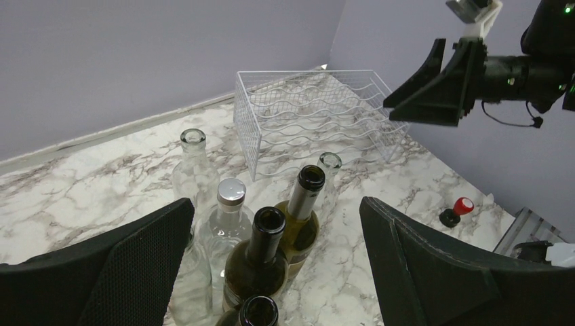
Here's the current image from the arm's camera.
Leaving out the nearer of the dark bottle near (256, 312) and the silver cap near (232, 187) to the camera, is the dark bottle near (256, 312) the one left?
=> no
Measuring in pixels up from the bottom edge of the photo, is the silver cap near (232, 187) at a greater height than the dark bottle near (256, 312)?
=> yes
